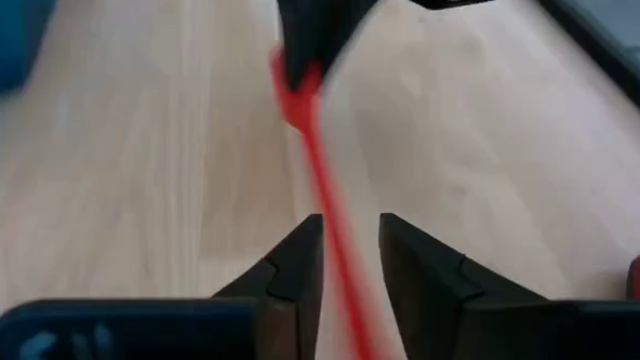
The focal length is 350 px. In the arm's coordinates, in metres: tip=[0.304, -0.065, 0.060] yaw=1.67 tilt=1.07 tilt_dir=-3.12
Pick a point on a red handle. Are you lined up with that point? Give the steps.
Red handle: at (331, 203)
Where the gripper would land if it went straight down: (319, 299)
Offset right in the image ≈ 0.006 m
Offset up in the image ≈ 0.051 m
Image right, in the arm's axes = (cos(yaw), sin(yaw)) = (cos(1.67), sin(1.67)) = (-0.099, 0.995)
Image up, in the arm's axes = (-sin(yaw), cos(yaw)) = (-0.995, -0.099)
Move = offset right × image right + offset up × image up = 0.006 × (-0.099, 0.995) + 0.051 × (-0.995, -0.099) = (-0.051, 0.001) m
Target = tip + move = (0.304, -0.065) + (-0.051, 0.001) = (0.253, -0.064) m
Distance to move = √((-0.051)² + 0.001²) = 0.051 m
Lined up (within 0.02 m)? 0.051 ≥ 0.02, so no
